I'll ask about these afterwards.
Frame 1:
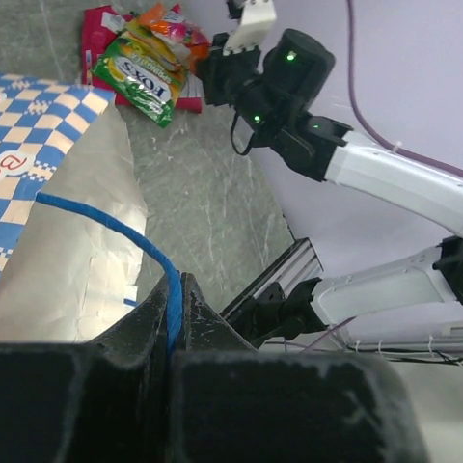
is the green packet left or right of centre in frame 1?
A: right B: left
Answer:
B
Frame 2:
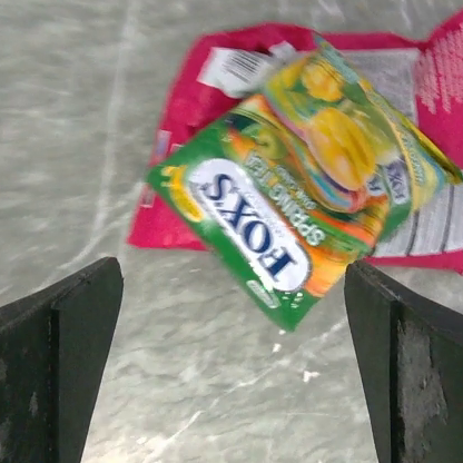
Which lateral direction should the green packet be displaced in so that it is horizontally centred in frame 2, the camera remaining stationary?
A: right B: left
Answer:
B
